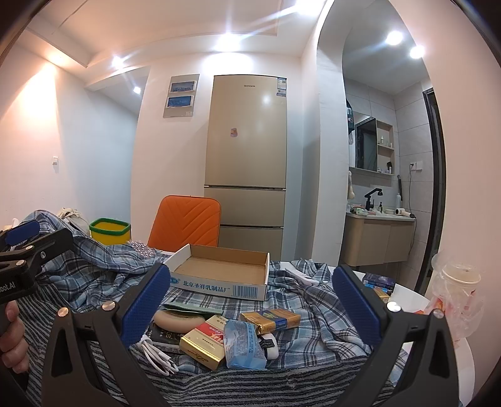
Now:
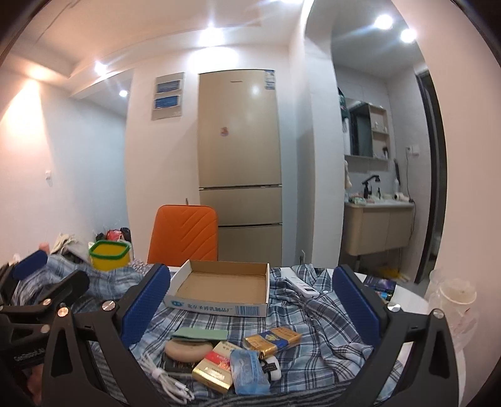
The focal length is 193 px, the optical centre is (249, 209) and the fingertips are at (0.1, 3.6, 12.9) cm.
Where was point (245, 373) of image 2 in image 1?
[240, 344]
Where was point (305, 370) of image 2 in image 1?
[304, 353]
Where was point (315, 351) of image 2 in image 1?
[314, 335]
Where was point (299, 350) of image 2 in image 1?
[298, 332]
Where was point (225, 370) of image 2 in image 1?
[217, 342]
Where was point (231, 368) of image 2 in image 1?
[224, 341]
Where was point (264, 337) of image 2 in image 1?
[262, 314]
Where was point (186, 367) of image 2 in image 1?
[174, 337]
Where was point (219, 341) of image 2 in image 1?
[213, 314]
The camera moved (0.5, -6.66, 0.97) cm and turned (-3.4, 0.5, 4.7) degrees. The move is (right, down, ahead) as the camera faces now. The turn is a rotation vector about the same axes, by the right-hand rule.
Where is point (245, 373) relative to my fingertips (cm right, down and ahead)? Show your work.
Same point in image 1: (240, 344)
Lens distortion: too large to triangulate
Depth by eye ≈ 17.9 cm
Right of the camera ≈ -0.5 cm
Down from the camera ≈ 20.9 cm
Offset = (right, down, depth) - fingertips = (-0.5, 20.9, 17.9) - (0.1, 3.6, 12.9) = (-0.6, 17.3, 5.0) cm
If I closed now, would that point be between the fingertips? no
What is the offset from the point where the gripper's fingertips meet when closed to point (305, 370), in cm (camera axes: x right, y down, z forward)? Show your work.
Same point in image 1: (304, 353)
Lens distortion: too large to triangulate
Depth by eye ≈ 21.3 cm
Right of the camera ≈ 8.8 cm
Down from the camera ≈ 25.3 cm
Offset = (right, down, depth) - fingertips = (8.8, 25.3, 21.3) - (0.1, 3.6, 12.9) = (8.7, 21.7, 8.4) cm
If I closed now, would that point be between the fingertips? no
